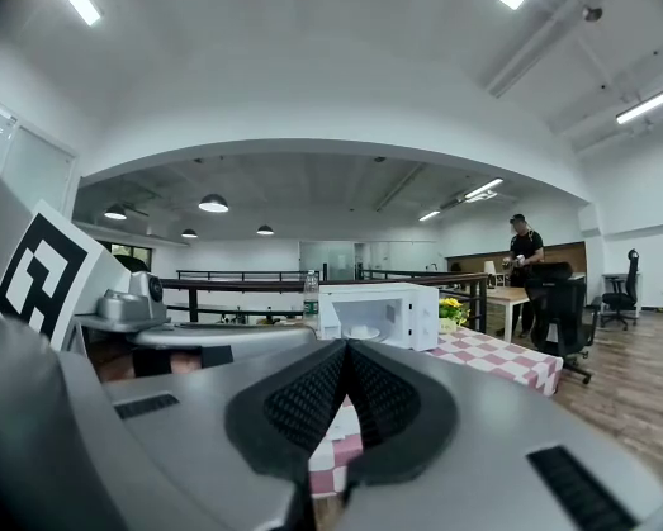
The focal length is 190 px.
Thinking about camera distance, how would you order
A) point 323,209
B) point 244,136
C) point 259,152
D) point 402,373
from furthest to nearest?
point 323,209 > point 259,152 > point 244,136 > point 402,373

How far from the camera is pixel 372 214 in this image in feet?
18.294

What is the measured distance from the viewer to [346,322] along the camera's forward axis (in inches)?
36.86

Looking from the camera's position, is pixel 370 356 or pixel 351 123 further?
pixel 351 123

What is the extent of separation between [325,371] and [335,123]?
1.842 meters

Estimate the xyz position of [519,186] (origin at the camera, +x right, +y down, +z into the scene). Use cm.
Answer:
(440.7, -180.7, 307.5)

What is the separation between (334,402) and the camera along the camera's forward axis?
97mm

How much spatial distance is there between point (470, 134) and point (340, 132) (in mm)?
1457

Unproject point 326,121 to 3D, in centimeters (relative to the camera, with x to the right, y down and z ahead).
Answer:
(-6.8, -124.9, 140.9)

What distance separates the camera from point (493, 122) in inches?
58.82

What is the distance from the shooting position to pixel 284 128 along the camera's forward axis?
1395mm

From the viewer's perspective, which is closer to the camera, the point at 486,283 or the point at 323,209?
the point at 486,283

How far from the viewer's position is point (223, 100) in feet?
4.431

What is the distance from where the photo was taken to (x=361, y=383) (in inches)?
3.74

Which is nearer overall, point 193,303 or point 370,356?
point 370,356

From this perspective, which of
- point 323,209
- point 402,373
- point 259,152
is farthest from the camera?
point 323,209

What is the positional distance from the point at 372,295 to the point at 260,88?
2.084 m

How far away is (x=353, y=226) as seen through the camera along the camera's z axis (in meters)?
5.612

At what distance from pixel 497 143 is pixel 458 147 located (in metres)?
0.705

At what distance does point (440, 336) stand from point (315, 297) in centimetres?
66.9

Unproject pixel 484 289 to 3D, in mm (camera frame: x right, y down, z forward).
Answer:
(1421, 250, 1468)

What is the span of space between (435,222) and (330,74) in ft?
17.732

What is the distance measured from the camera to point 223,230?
17.890ft
